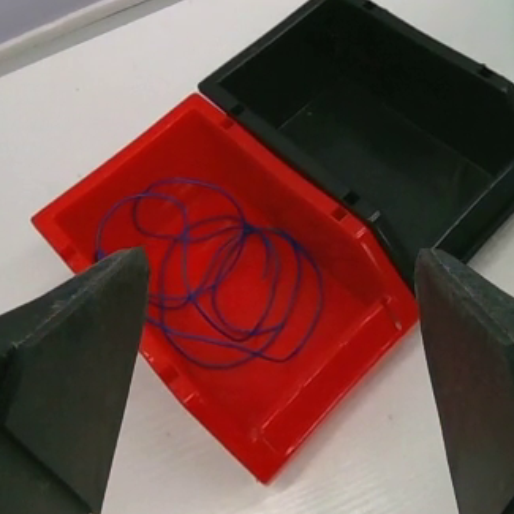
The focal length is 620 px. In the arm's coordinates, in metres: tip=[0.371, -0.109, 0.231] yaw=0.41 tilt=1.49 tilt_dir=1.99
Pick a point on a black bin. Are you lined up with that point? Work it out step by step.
Black bin: pixel (396, 127)
Going straight down, the gripper lands at: (351, 452)
Gap right in the image ≈ 0.040 m
Gap up in the image ≈ 0.208 m
Image right, in the arm's axes = (cos(yaw), sin(yaw)) = (cos(0.41), sin(0.41)) = (0.917, 0.399)
Image up, in the arm's axes = (-sin(yaw), cos(yaw)) = (-0.399, 0.917)
Move = gap right × image right + gap up × image up = 0.040 × (0.917, 0.399) + 0.208 × (-0.399, 0.917) = (-0.046, 0.207) m
New position = tip + move = (0.371, -0.109) + (-0.046, 0.207) = (0.325, 0.098) m
Distance to move = √((-0.046)² + 0.207²) = 0.212 m
Lined up (within 0.02 m)? 0.212 ≥ 0.02, so no
